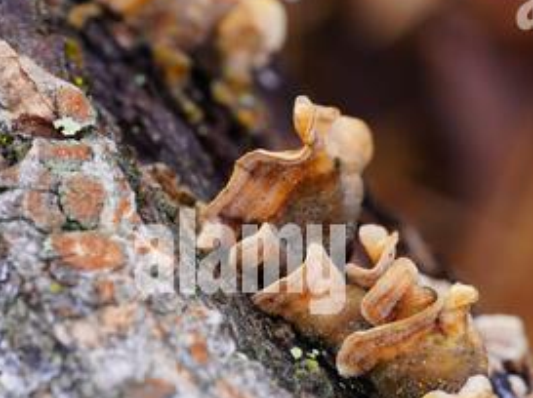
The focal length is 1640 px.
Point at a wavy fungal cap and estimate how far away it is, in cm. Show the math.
Position in the image: (301, 174)
Opposite edges: (205, 219), (369, 139)
Size in pixels = √((369 − 205)² + (219 − 139)²) = 182 px
Actual size ≈ 1.9 cm
Depth = focal length × actual size / size in pixels = 1640 × 1.9 / 182 = 17.1 cm
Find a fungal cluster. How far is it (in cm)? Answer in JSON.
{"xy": [366, 289], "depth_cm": 16.2}
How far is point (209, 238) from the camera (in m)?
0.162
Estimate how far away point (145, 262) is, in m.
0.149
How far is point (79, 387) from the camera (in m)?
0.142
